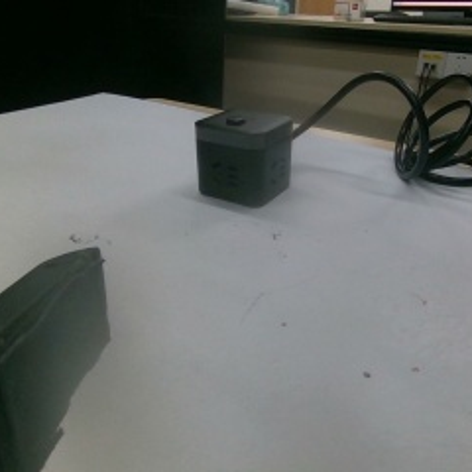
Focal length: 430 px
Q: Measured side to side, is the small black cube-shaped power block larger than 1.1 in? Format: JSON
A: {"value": true}
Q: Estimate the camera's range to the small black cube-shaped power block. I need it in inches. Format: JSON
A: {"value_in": 11.7}
